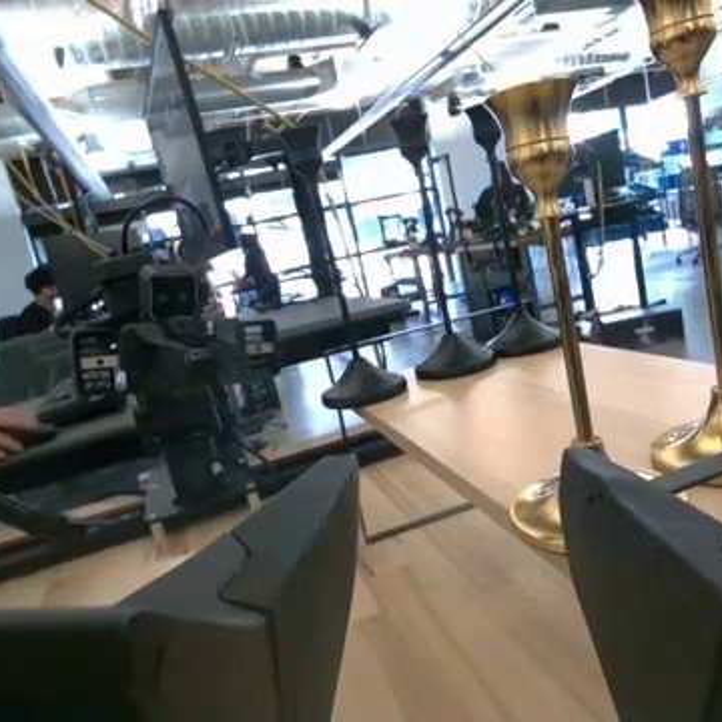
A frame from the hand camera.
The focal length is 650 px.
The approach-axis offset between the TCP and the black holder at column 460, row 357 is 39.4 centimetres.
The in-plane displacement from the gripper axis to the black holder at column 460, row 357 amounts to 3.4 centimetres right and 12.5 centimetres down.
